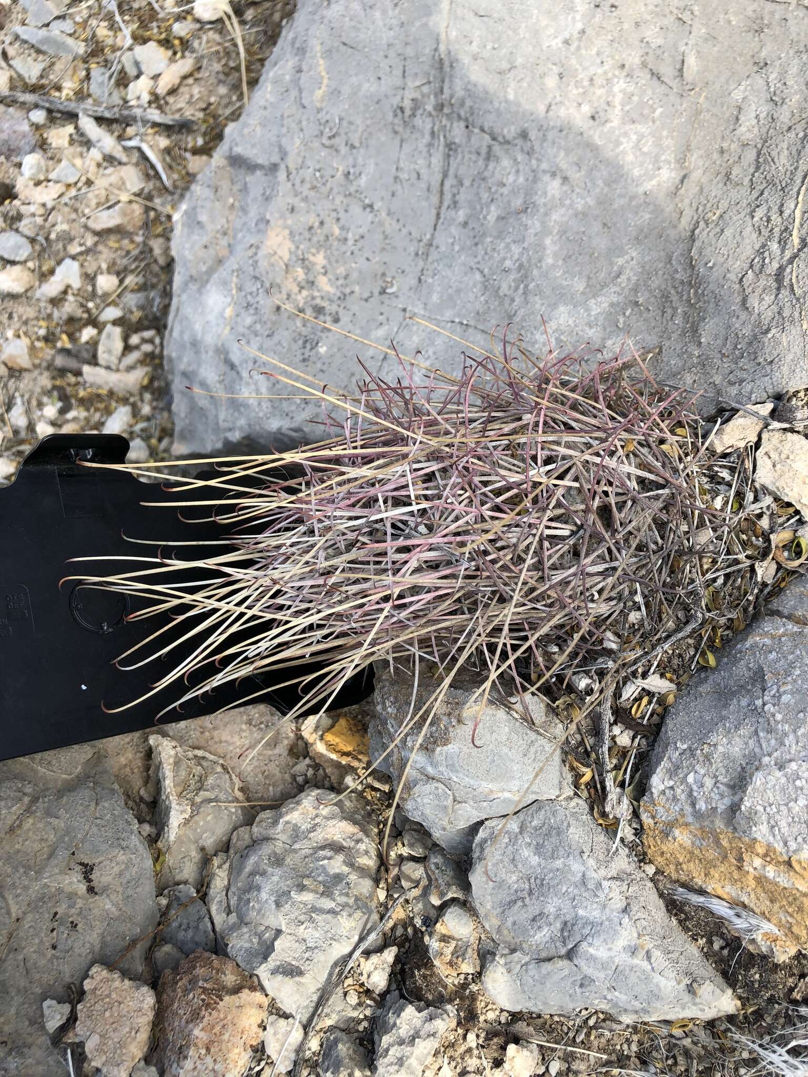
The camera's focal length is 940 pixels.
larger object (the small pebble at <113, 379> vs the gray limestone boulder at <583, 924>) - the gray limestone boulder
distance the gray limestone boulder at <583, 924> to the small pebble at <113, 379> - 31.4 centimeters
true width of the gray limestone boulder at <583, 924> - 6.3 centimeters
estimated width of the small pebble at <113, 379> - 1.0 centimeters
